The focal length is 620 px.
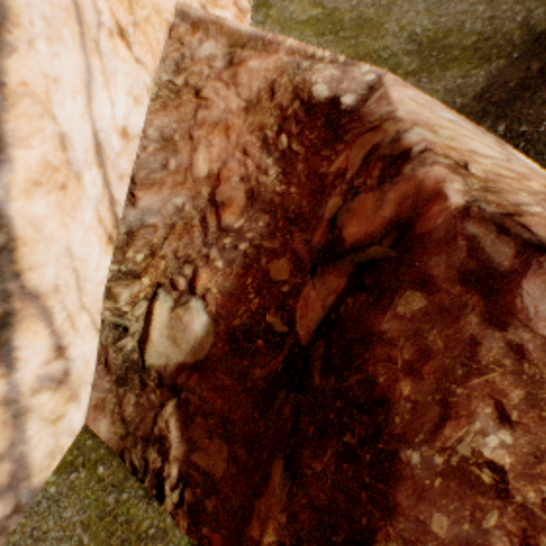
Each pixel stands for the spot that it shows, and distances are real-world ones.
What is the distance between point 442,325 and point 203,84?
507 centimetres

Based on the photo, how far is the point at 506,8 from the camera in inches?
368

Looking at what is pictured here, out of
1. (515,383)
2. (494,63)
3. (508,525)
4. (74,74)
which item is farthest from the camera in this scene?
(494,63)

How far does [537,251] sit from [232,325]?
2.85 metres

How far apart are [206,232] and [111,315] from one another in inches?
51.7

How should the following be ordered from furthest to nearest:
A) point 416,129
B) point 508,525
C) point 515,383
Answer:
point 416,129, point 515,383, point 508,525

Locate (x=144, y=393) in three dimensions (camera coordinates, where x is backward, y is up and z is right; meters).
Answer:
(-5.76, -1.13, -1.19)

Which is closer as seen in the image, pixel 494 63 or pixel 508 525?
pixel 508 525

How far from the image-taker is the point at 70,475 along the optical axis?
220 inches

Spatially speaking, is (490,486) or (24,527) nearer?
(490,486)

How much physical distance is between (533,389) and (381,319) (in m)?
1.09

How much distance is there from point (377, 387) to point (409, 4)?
8271mm

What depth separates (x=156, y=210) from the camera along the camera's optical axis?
6975mm

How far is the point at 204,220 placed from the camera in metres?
6.66

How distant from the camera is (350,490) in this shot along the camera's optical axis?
4068mm

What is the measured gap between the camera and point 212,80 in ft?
25.7

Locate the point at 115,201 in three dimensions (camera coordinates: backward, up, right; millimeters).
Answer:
(-6917, 780, -1740)

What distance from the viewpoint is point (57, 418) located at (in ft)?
18.9

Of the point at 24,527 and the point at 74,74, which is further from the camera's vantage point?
the point at 74,74

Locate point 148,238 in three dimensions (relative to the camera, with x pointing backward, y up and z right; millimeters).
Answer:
(-6810, 367, -1357)

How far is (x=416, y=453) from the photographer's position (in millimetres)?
3864

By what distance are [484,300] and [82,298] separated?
3962 mm

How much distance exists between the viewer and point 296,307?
5632mm
